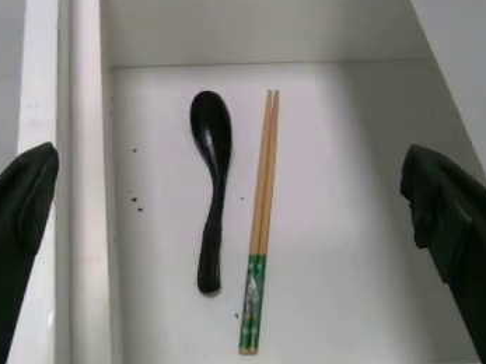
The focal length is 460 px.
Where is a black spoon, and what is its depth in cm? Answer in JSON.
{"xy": [210, 119], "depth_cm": 38.9}
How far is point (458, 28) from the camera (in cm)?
21.5
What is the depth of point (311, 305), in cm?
33.9
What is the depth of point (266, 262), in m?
0.35
